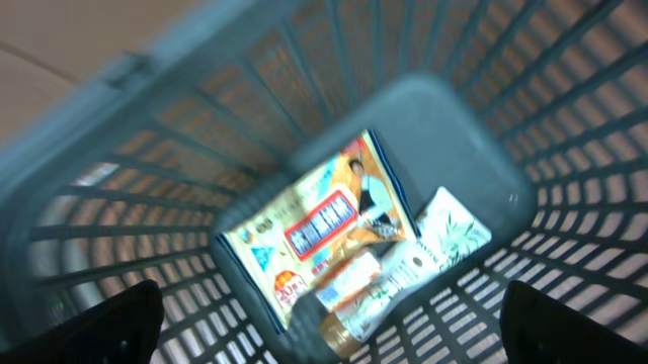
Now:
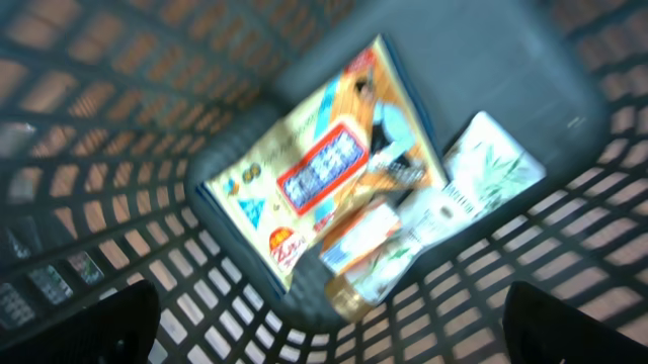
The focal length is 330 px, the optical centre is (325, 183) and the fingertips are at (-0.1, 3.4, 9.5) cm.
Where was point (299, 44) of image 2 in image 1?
[308, 132]
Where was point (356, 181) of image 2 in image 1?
[348, 234]
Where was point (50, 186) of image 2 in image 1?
[99, 218]
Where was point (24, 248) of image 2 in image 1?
[76, 264]
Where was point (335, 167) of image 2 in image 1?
[332, 223]
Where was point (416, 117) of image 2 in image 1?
[393, 188]
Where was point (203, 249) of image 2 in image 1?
[213, 289]
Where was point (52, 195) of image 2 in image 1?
[99, 226]
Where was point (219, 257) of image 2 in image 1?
[226, 297]
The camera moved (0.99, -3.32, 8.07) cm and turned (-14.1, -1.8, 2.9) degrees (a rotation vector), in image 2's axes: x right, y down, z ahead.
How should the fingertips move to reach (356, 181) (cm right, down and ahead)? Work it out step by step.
Same point in image 1: (348, 234)
Lens distortion: small
Without the rotation = (348, 234) rotated by (14.1, 1.8, -2.9) degrees = (359, 151)
Parallax in y = 151 - 181 = -30 px
Pixels from centre = 151 - 183 = -32 px
Depth = (focal length * move down - pixels from centre * move ahead) / parallax = (330 * (-3.32) - (-32) * 8.07) / (-30) = (-1095.6 - (-258.24)) / (-30) = -837.36 / (-30) = 27.9 cm
Right of the camera = (x - centre x) * depth / focal length = (356 - 325) * 27.9 / 330 = 2.6 cm
Down from the camera = (y - centre y) * depth / focal length = (181 - 183) * 27.9 / 330 = -0.2 cm
Offset = (right, down, depth) - fingertips = (2.6, -0.2, 27.9) - (-0.1, 3.4, 9.5) = (2.7, -3.6, 18.4) cm
Between the fingers? no
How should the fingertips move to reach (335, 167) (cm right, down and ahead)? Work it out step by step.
Same point in image 1: (332, 223)
Lens distortion: small
Without the rotation = (332, 223) rotated by (14.1, 1.8, -2.9) degrees = (342, 141)
Parallax in y = 141 - 167 = -26 px
Pixels from centre = 141 - 183 = -42 px
Depth = (focal length * move down - pixels from centre * move ahead) / parallax = (330 * (-3.32) - (-42) * 8.07) / (-26) = (-1095.6 - (-338.94)) / (-26) = -756.66 / (-26) = 29.1 cm
Right of the camera = (x - centre x) * depth / focal length = (335 - 325) * 29.1 / 330 = 0.9 cm
Down from the camera = (y - centre y) * depth / focal length = (167 - 183) * 29.1 / 330 = -1.4 cm
Offset = (right, down, depth) - fingertips = (0.9, -1.4, 29.1) - (-0.1, 3.4, 9.5) = (1.0, -4.8, 19.6) cm
Between the fingers? no
